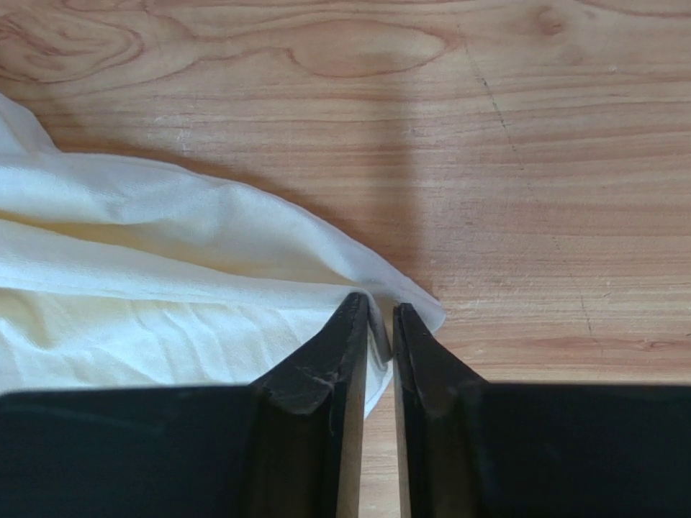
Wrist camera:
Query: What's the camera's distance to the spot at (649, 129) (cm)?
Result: about 14.0 cm
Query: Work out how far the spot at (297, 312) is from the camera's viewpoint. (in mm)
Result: about 159 mm
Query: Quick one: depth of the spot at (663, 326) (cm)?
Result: about 17.0 cm
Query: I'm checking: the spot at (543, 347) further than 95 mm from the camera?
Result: yes
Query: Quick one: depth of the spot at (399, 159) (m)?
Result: about 0.145 m
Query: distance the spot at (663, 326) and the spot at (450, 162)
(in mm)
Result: about 109 mm
